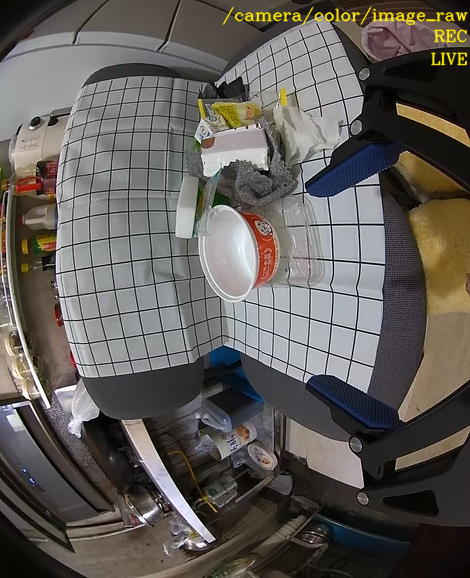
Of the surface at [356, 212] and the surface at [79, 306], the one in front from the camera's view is the surface at [356, 212].
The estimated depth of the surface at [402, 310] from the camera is 0.219 m.
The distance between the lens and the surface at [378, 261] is 0.230 m.
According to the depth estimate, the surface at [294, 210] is 0.301 m from the camera.
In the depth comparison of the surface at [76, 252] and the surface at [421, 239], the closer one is the surface at [421, 239].
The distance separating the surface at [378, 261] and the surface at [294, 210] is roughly 0.137 m.
